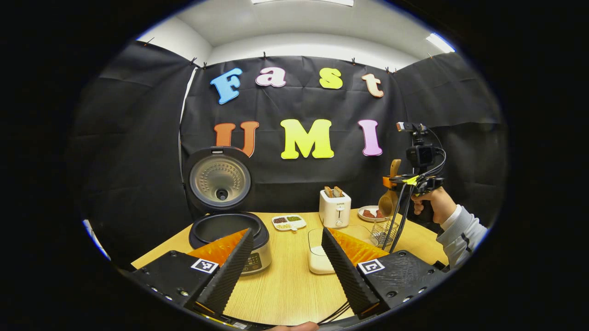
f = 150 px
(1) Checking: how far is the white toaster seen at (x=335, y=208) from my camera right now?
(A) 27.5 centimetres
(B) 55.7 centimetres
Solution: B
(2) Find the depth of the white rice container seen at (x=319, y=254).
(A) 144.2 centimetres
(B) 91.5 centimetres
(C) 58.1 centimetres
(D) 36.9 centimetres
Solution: D
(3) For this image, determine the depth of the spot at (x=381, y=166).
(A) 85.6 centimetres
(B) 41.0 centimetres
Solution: A
